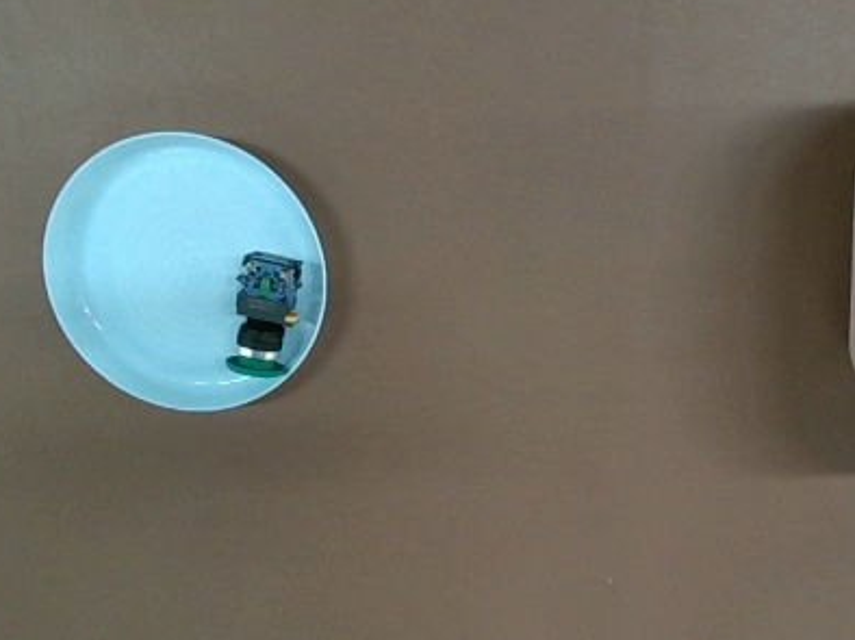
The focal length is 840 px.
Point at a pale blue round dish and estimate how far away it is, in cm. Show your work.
Position in the image: (157, 218)
Edges: (44, 272), (324, 272)
Size in the image = 324 - 44 = 280 px
Real size ≈ 18.3 cm
Depth = focal length · real size / size in the image = 840 · 18.3 / 280 = 54.9 cm
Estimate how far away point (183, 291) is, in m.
0.566
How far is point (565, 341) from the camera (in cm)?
57.7
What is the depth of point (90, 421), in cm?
59.1
